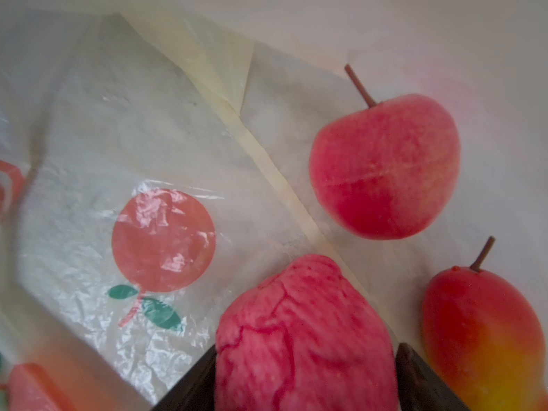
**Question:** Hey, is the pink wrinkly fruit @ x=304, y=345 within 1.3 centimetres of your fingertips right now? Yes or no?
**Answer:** no

